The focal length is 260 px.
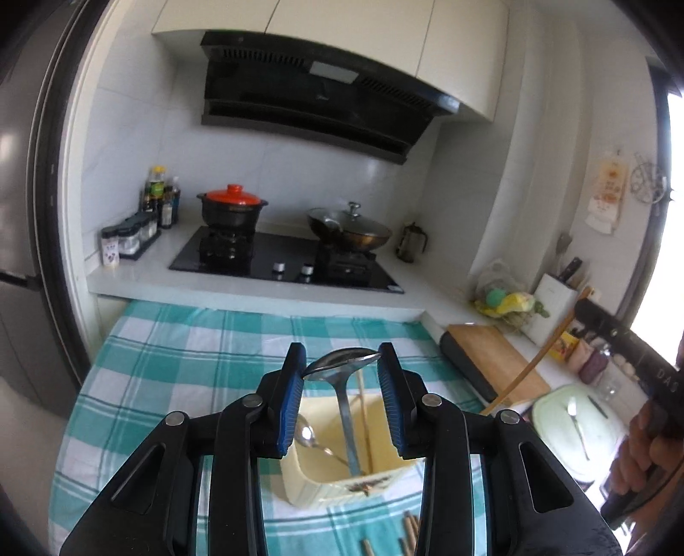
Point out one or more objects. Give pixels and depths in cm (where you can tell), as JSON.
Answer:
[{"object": "teal checked cloth", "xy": [193, 342], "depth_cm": 50.8}, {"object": "fork", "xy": [573, 415]}, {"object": "small spoon", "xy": [306, 434], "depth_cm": 30.7}, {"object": "pale green tray", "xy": [552, 411]}, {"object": "wooden cutting board", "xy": [496, 355], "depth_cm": 61.8}, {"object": "steel ladle", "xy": [346, 419], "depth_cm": 11.0}]

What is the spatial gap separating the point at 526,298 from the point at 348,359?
91.8 cm

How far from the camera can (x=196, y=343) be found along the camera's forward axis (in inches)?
20.13

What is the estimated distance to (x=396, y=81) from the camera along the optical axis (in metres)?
0.660

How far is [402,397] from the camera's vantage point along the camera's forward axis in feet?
0.263

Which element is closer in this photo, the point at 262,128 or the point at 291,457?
the point at 291,457

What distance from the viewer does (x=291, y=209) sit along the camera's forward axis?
45.09 inches

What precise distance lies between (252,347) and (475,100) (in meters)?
1.104

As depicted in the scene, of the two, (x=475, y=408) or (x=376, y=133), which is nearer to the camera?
(x=475, y=408)

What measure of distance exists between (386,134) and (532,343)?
3.302ft

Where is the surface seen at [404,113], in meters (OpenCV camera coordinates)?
(0.255, -0.673, 0.871)

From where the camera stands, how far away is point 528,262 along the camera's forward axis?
0.834 meters

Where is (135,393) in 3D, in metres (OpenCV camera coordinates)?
(-0.370, 0.199, 0.341)

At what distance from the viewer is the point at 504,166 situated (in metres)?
0.756

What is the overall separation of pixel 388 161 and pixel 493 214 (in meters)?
0.564

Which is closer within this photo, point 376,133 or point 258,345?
point 258,345

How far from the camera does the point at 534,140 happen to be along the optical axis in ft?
2.380

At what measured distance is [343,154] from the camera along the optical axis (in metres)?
1.084
